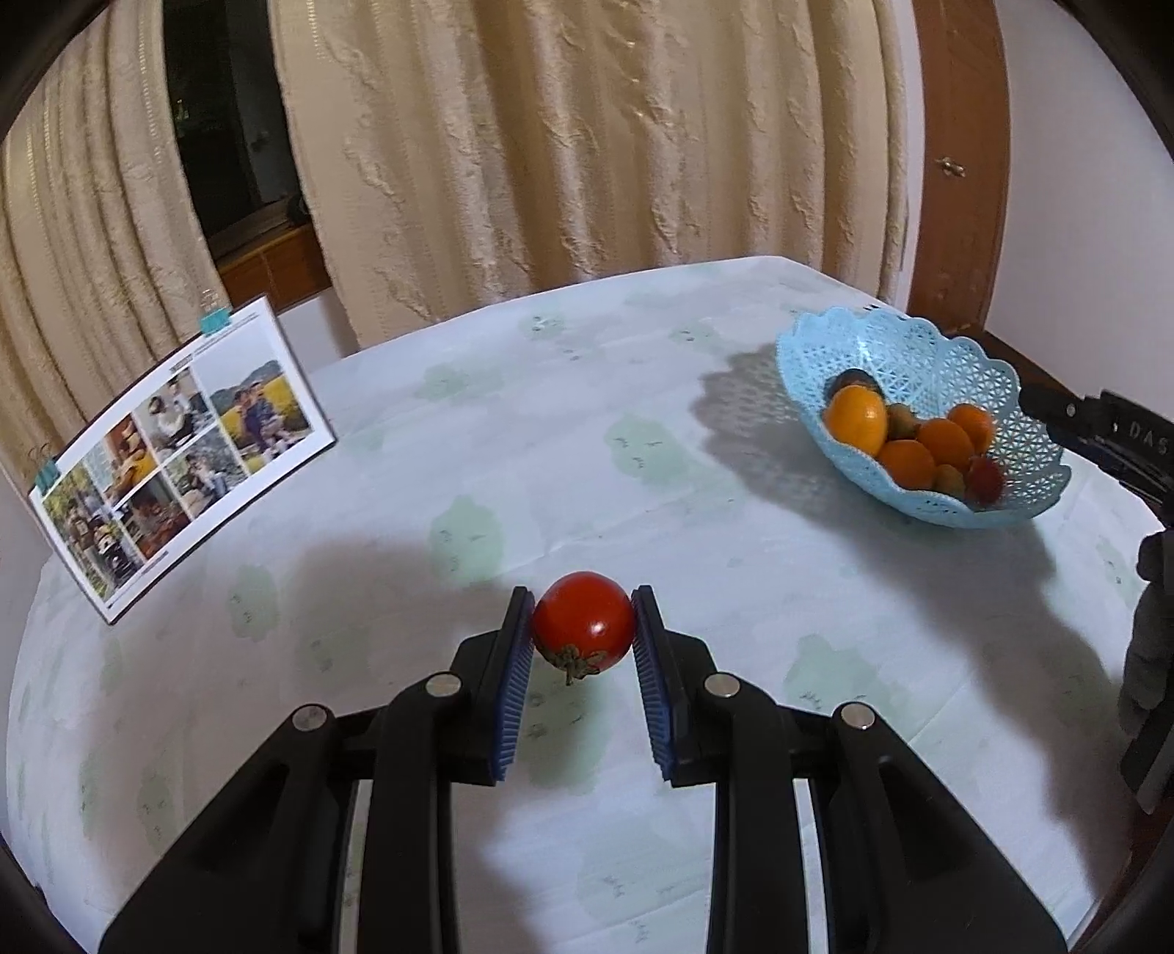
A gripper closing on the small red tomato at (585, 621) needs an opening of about 2.7 centimeters.
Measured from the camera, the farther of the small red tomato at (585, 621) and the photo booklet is the photo booklet.
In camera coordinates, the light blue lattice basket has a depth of 27.1 centimeters.
